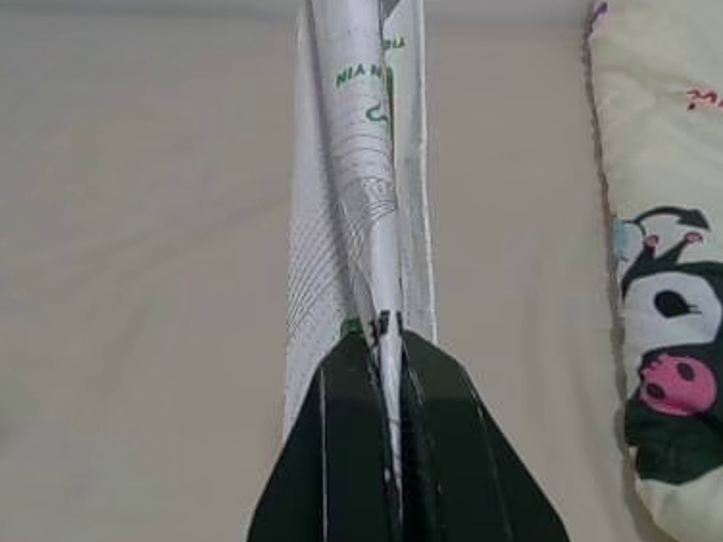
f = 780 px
As seen in the photo, which lies farther from the camera: pixel (629, 27) or pixel (547, 512)? Tell me briefly. Farther: pixel (629, 27)
Compute the depth of pixel (306, 223) in camera coordinates. Tell me briefly. About 13.4 cm.
distance camera pixel (570, 64)
Tell me briefly. Somewhere near 81.9 cm.
For my depth test, please say which of pixel (614, 75) and pixel (466, 481) is the farther object. Tell me briefly. Pixel (614, 75), I'd say.
i need the depth for pixel (260, 521)
Tell me briefly. 7.5 cm.
Kindly provide the distance between pixel (629, 27) and pixel (306, 223). Tell me briefly. roughly 72.8 cm
Work out how far pixel (260, 521) is from pixel (547, 512). Tell me briefly. Just about 2.8 cm.
